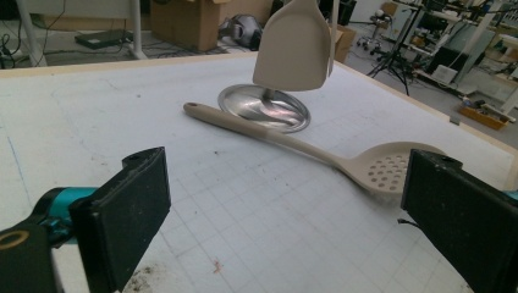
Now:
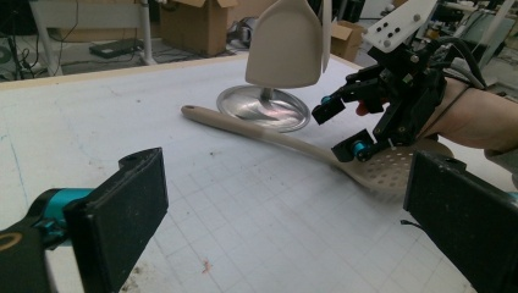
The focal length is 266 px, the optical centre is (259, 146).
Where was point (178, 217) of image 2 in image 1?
[187, 217]
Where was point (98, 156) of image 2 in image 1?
[100, 152]
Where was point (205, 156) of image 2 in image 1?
[210, 155]
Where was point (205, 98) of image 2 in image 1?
[206, 95]
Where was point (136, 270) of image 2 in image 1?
[146, 270]
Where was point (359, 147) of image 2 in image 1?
moved
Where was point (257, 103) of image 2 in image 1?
[258, 103]
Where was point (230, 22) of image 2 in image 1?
[222, 18]
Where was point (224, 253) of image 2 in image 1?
[234, 253]
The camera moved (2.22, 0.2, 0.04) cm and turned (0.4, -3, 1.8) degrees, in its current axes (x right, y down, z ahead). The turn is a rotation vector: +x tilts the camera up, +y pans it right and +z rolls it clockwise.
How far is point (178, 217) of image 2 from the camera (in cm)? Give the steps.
Match in image 1: (187, 217)
Lens distortion: small
Without the rotation = (187, 217) rotated by (-0.4, 3, -1.8) degrees = (204, 220)
Shift in x = 204 - 178 = 26 px
Pixels from centre = 204 - 259 = -55 px
Depth = (focal length · move right - pixels from centre · move ahead) / shift = (266 · 2.22 - (-55) · 0.04) / 26 = (590.52 - (-2.2)) / 26 = 592.72 / 26 = 22.8 cm
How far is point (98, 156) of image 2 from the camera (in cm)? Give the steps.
Match in image 1: (100, 152)
Lens distortion: small
Without the rotation = (100, 152) rotated by (-0.4, 3, -1.8) degrees = (119, 158)
Shift in x = 119 - 98 = 21 px
Pixels from centre = 119 - 259 = -140 px
Depth = (focal length · move right - pixels from centre · move ahead) / shift = (266 · 2.22 - (-140) · 0.04) / 21 = (590.52 - (-5.6)) / 21 = 596.12 / 21 = 28.4 cm
